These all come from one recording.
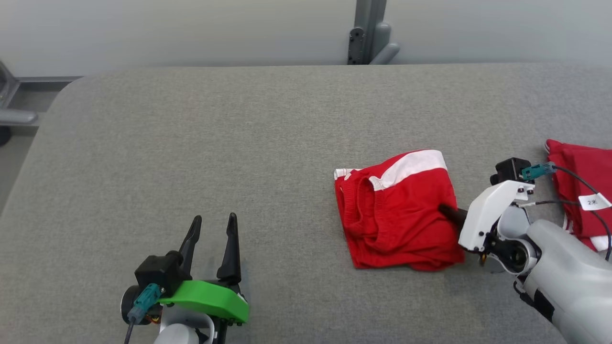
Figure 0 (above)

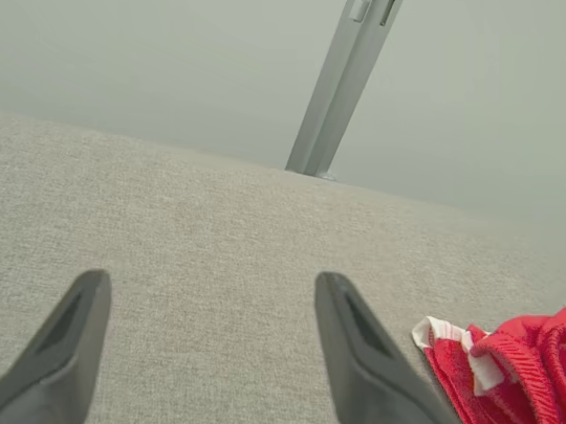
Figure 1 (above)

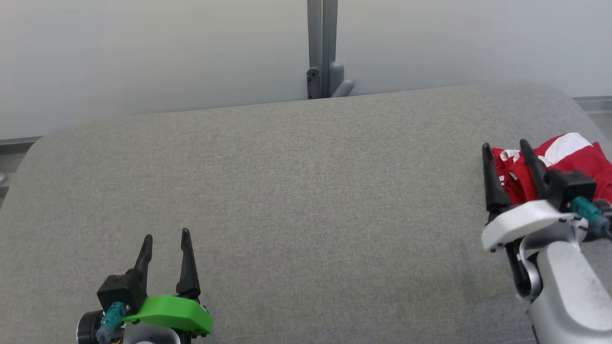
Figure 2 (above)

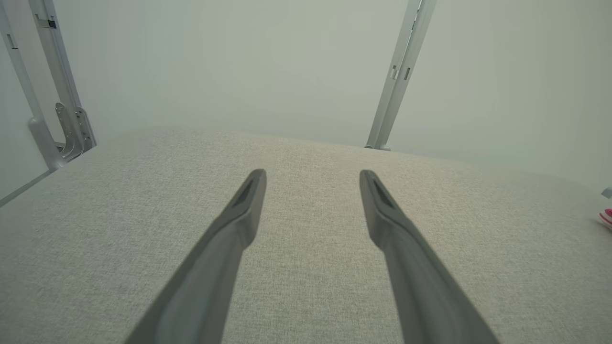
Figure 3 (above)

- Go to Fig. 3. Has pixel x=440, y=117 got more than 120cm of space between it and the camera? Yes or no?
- no
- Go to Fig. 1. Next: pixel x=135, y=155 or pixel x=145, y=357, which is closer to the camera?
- Pixel x=145, y=357 is closer.
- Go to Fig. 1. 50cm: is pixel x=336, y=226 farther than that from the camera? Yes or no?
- no
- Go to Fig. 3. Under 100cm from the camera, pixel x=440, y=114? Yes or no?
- yes
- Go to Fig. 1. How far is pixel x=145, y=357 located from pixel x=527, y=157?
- About 76.3cm, straight-line.
